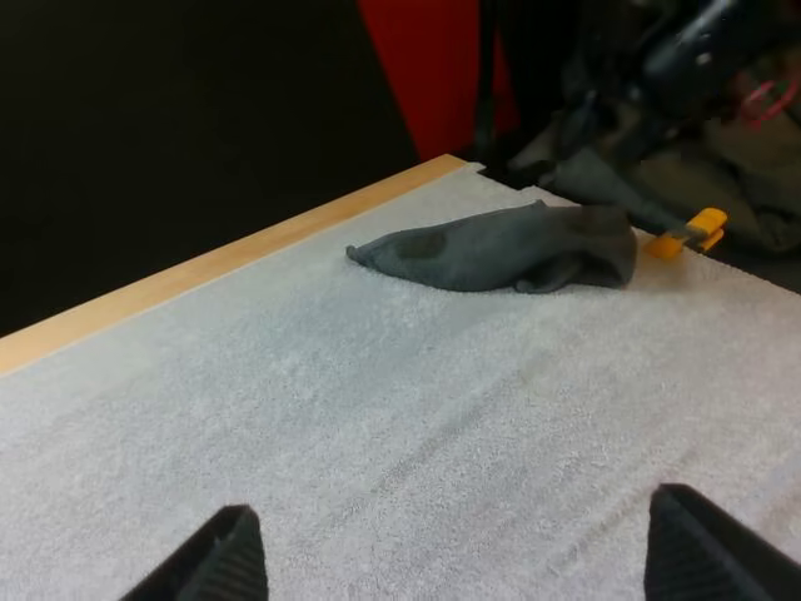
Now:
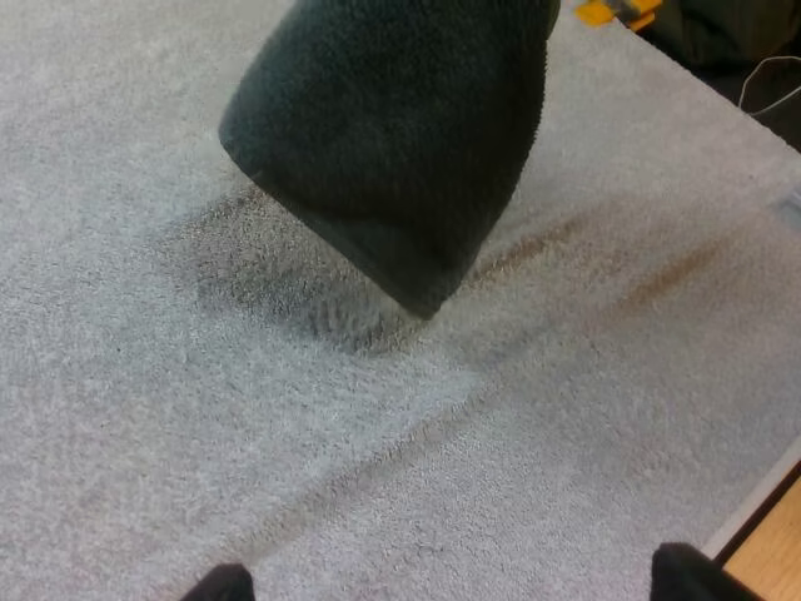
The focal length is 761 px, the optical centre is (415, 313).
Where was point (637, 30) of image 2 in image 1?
[710, 248]
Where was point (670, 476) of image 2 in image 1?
out of view
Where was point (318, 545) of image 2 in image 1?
out of view
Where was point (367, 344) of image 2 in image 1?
out of view
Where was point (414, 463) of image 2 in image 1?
out of view
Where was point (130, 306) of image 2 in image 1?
out of view
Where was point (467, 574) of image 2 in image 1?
out of view
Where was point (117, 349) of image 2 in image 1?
out of view
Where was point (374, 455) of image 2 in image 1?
out of view
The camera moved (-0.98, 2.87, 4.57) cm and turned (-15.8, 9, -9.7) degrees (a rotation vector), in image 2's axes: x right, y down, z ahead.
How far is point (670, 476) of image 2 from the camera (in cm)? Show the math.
Match in image 1: out of view, so can't triangulate
Estimated depth ≈ 38.1 cm
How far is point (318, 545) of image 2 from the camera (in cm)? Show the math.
Match in image 1: out of view, so can't triangulate
Estimated depth ≈ 32.5 cm
